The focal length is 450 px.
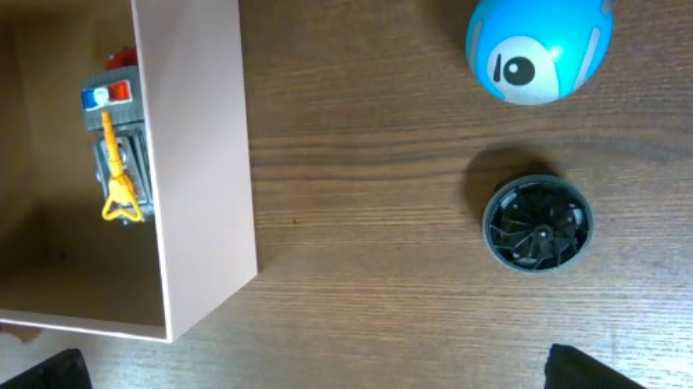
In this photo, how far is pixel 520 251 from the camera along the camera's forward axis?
0.788ft

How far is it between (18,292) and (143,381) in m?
0.120

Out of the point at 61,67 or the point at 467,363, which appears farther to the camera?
the point at 61,67

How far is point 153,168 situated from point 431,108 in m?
0.155

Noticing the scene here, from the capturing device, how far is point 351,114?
0.898 ft

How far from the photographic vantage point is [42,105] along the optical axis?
321 millimetres

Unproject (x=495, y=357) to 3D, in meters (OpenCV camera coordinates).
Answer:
(0.090, 0.100, 0.279)

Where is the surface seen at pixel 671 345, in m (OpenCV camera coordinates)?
(0.176, 0.083, 0.257)

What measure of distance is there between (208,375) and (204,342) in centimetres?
2.8

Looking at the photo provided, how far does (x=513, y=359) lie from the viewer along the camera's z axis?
27.7cm

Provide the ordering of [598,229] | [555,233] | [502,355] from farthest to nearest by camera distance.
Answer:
[502,355], [598,229], [555,233]

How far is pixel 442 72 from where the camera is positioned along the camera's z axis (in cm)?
25.9

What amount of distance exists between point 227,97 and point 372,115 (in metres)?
0.087

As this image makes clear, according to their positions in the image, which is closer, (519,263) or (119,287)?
(519,263)

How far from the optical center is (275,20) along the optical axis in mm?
274

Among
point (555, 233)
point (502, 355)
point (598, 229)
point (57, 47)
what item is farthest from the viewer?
point (57, 47)

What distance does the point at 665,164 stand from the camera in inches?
9.60

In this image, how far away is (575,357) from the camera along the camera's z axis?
8.7 centimetres

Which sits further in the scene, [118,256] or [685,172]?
[118,256]

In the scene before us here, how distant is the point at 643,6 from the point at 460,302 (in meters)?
0.180

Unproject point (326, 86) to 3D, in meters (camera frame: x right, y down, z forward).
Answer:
(-0.013, -0.065, 0.274)

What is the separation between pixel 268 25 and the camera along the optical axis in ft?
0.903

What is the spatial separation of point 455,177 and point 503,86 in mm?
69
